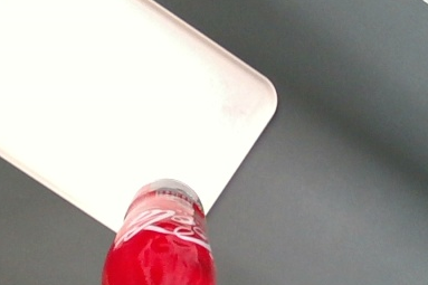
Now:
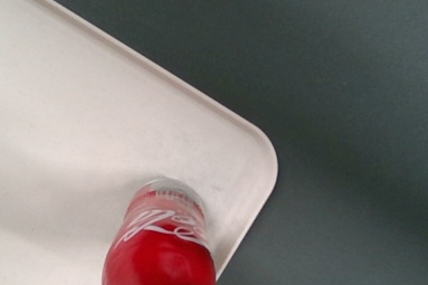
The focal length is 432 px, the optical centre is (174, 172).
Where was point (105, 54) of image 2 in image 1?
[183, 35]
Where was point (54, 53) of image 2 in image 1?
[155, 33]
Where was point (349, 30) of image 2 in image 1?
[320, 27]
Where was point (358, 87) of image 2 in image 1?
[324, 60]
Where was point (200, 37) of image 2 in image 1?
[236, 28]
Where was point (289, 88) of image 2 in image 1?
[285, 59]
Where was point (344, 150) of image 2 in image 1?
[315, 95]
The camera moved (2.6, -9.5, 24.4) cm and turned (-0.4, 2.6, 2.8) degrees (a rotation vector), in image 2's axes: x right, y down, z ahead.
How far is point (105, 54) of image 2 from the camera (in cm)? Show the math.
Match in image 1: (183, 35)
Lens distortion: small
Corrected for the turn = (183, 35) rotated by (0.4, -2.6, -2.8) degrees = (157, 32)
Disparity in x = 157 - 105 = 52 px
Pixels from centre = 157 - 174 = -17 px
Depth = (focal length * move right - pixels from centre * move ahead) / disparity = (432 * 2.6 - (-17) * 24.4) / 52 = (1123.2 - (-414.8)) / 52 = 1538 / 52 = 29.6 cm
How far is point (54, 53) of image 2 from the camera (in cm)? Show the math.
Match in image 1: (155, 33)
Lens distortion: small
Corrected for the turn = (155, 33) rotated by (0.4, -2.6, -2.8) degrees = (128, 31)
Disparity in x = 128 - 54 = 74 px
Pixels from centre = 128 - 174 = -46 px
Depth = (focal length * move right - pixels from centre * move ahead) / disparity = (432 * 2.6 - (-46) * 24.4) / 74 = (1123.2 - (-1122.4)) / 74 = 2245.6 / 74 = 30.3 cm
